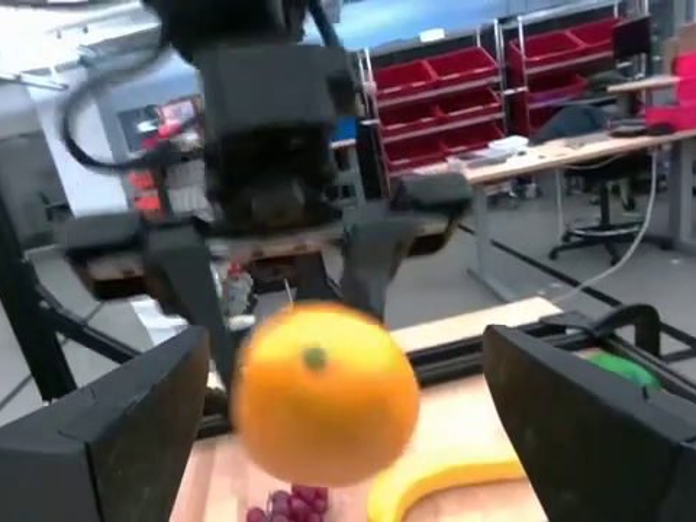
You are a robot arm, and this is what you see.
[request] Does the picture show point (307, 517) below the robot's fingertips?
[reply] yes
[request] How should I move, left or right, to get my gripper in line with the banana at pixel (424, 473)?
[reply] right
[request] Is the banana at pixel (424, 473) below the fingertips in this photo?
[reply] yes
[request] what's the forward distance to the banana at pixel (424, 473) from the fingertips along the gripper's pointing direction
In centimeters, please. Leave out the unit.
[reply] 25.9
